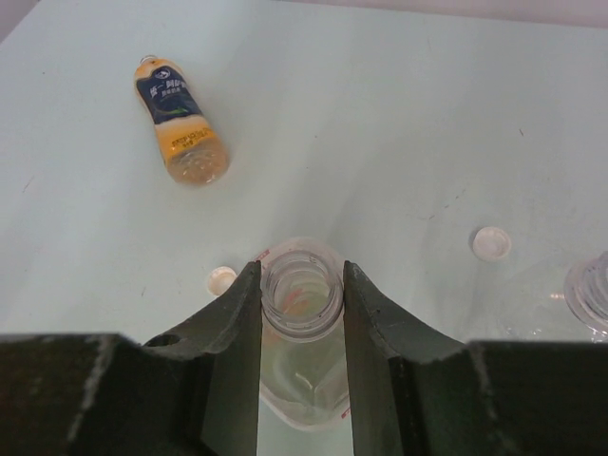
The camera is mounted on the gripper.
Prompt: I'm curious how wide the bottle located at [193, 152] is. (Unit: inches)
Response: 2.1 inches.

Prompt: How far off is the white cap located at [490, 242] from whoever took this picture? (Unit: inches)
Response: 13.7 inches.

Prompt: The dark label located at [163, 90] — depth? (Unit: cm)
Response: 42.9 centimeters.

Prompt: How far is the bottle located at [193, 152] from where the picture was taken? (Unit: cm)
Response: 38.3 centimeters.

